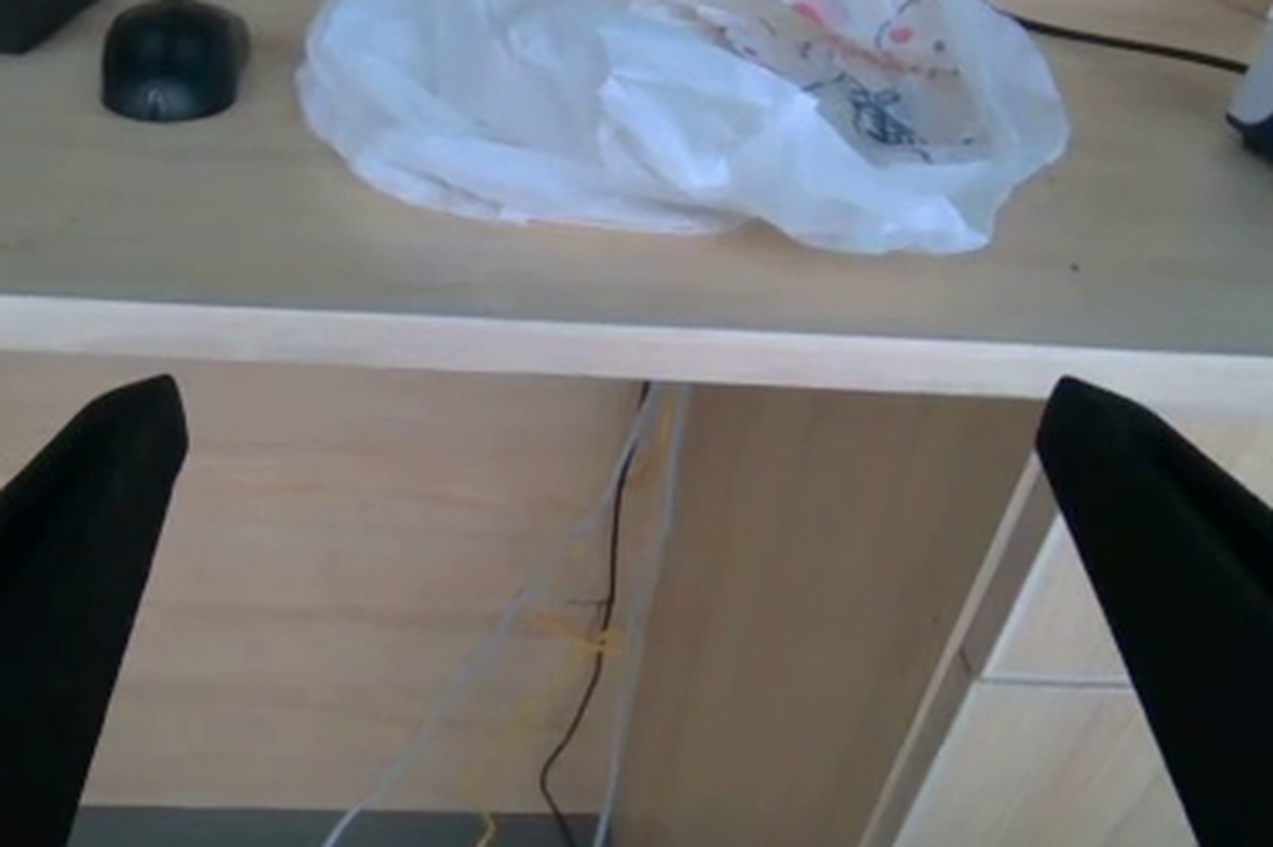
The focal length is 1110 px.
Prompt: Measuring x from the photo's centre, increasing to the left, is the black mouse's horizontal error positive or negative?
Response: positive

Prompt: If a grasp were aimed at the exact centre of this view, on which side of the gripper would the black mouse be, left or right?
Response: left

